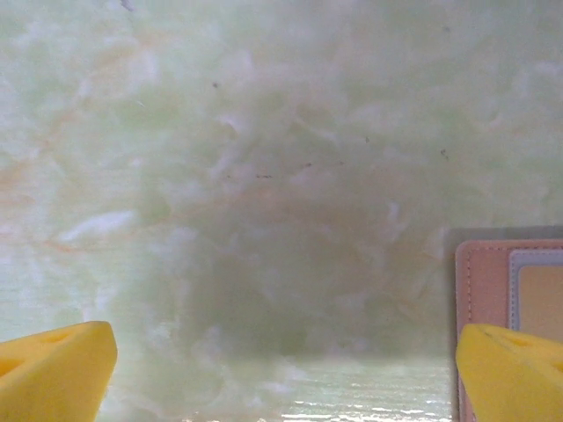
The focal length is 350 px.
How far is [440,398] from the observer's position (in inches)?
4.85

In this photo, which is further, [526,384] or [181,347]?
[181,347]

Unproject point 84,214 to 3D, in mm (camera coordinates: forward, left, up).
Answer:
(132, 76, -2)

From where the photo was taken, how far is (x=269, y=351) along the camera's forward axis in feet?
0.415

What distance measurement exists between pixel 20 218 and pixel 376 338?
14.3 centimetres

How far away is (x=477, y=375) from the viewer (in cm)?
8.4

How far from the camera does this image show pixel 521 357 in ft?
0.228

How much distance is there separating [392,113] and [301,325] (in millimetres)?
86

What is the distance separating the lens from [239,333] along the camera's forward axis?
127 millimetres

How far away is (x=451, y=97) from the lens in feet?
0.422

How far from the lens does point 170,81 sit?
0.133 metres

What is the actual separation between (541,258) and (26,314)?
0.193m

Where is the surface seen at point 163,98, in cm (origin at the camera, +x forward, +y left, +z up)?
(13.3, 4.6, 4.4)

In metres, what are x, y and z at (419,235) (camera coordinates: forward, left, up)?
(0.126, -0.051, -0.009)

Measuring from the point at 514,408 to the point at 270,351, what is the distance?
7.7 centimetres

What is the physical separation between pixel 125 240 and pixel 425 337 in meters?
0.117

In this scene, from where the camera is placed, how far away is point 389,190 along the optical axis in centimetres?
12.8

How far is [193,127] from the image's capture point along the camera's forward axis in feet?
0.433

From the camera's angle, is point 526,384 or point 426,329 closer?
point 526,384

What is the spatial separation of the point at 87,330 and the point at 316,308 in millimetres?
74
